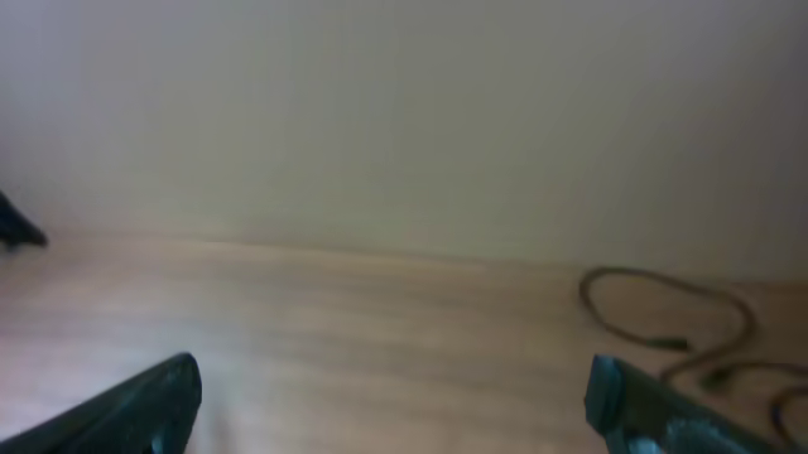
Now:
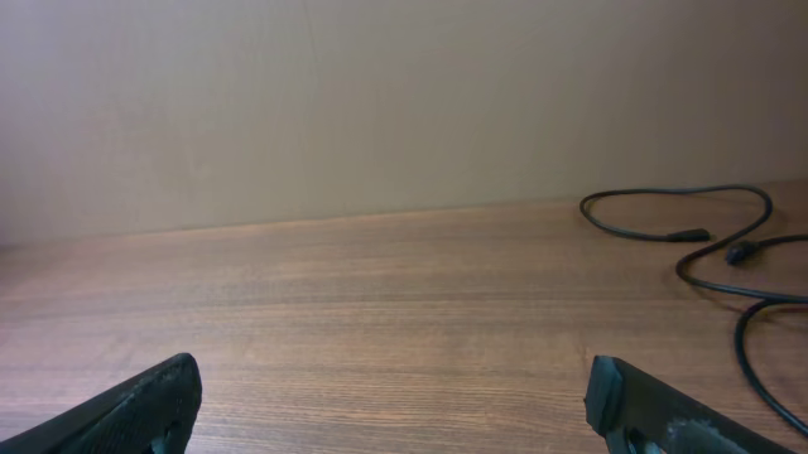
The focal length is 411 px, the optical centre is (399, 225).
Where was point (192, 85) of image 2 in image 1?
[222, 114]
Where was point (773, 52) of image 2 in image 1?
[786, 180]
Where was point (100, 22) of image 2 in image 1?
[134, 42]
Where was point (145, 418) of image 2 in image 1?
on the gripper
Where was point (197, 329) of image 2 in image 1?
[222, 376]
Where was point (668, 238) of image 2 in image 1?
[652, 343]
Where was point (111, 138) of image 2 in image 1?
[137, 147]
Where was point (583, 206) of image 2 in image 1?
[583, 284]
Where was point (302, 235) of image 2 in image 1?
[317, 269]
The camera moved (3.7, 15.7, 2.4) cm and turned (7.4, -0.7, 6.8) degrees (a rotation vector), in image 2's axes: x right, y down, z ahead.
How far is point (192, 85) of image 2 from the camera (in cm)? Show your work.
Same point in image 1: (222, 114)
Lens distortion: small
Without the rotation = (222, 114) rotated by (-7.4, 0.7, -6.8) degrees = (223, 190)
Disparity in y = 190 - 85 = 105 px
Pixels from centre = 190 - 225 = -35 px
Depth = (focal length × move down - pixels from centre × move ahead) / disparity = (411 × 15.7 - (-35) × 2.4) / 105 = (6452.7 - (-84)) / 105 = 6536.7 / 105 = 62.3 cm
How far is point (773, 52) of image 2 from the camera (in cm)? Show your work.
Same point in image 1: (786, 180)
Lens distortion: small
Without the rotation = (786, 180) rotated by (-7.4, 0.7, -6.8) degrees = (786, 187)
Disparity in y = 187 - 52 = 135 px
Pixels from centre = 187 - 225 = -38 px
Depth = (focal length × move down - pixels from centre × move ahead) / disparity = (411 × 15.7 - (-38) × 2.4) / 135 = (6452.7 - (-91.2)) / 135 = 6543.9 / 135 = 48.5 cm
